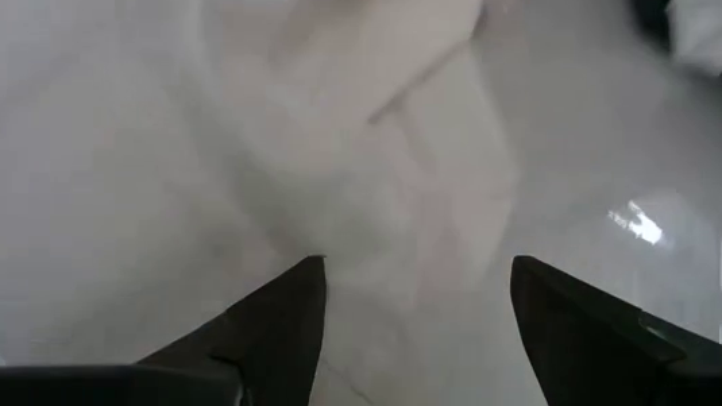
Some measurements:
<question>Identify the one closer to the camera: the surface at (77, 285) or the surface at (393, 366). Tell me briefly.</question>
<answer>The surface at (77, 285) is nearer the lens.</answer>
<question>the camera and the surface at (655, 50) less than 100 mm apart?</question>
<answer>No</answer>
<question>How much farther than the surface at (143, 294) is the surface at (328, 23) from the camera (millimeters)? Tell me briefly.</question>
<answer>54 mm farther.</answer>
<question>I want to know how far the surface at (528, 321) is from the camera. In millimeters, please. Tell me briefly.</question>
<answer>Its depth is about 94 mm.</answer>
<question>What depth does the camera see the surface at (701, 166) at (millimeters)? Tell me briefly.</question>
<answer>About 225 mm.</answer>
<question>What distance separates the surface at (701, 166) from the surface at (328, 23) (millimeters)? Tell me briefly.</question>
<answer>Estimated: 210 mm.</answer>
